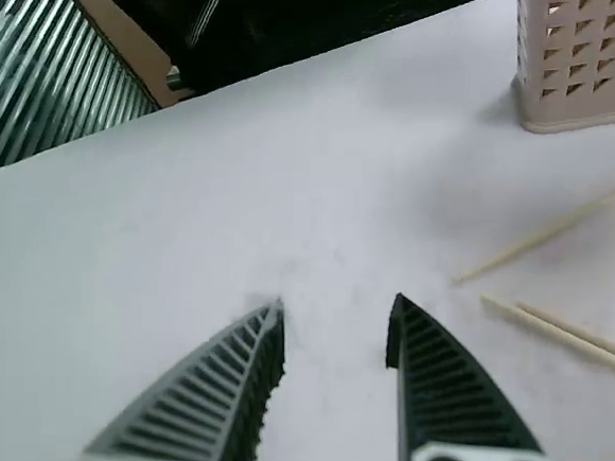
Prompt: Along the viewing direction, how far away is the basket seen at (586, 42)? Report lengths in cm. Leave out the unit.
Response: 26.7

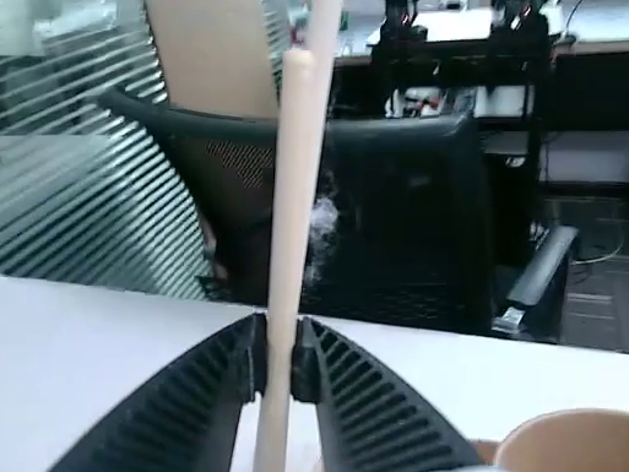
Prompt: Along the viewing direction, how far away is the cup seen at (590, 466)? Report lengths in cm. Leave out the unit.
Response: 24.0

